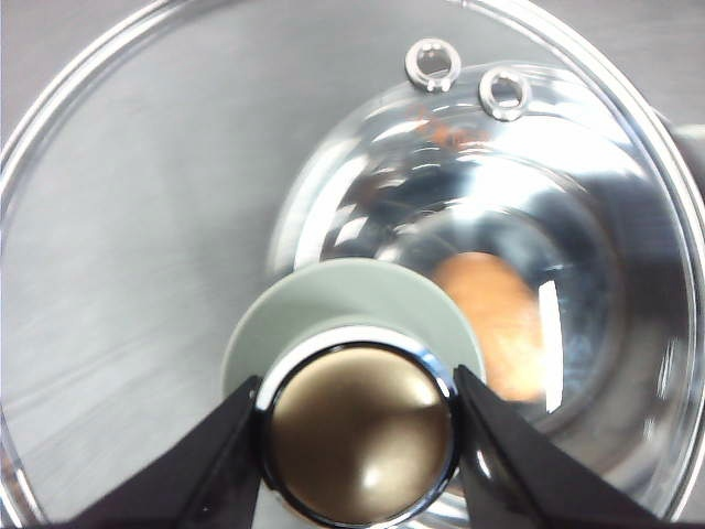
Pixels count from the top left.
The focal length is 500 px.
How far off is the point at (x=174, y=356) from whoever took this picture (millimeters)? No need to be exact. about 389 mm
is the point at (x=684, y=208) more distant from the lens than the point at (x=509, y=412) yes
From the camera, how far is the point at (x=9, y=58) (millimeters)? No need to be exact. about 406 mm
